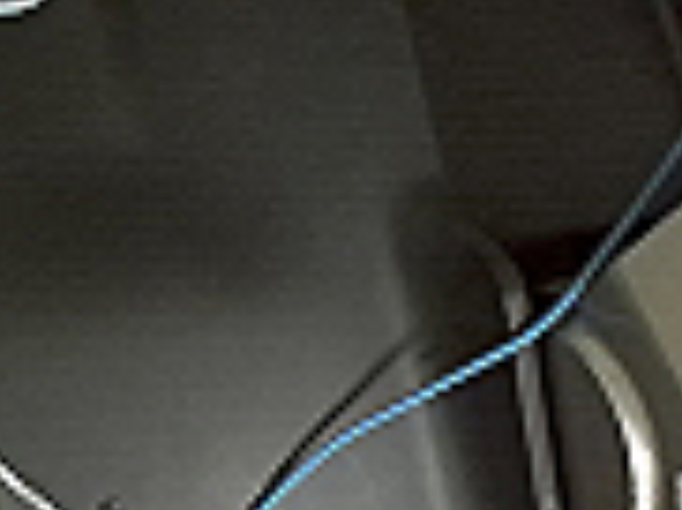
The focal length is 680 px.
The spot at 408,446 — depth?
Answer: 30.3cm.
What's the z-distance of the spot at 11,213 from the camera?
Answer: 27.9cm.
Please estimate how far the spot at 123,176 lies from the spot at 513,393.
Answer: 19.0cm.
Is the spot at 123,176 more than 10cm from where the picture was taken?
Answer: Yes.
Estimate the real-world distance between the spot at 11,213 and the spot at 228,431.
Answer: 12.5cm.
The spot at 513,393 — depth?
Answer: 29.0cm.
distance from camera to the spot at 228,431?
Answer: 28.8cm.
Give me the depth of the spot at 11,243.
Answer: 27.8cm.
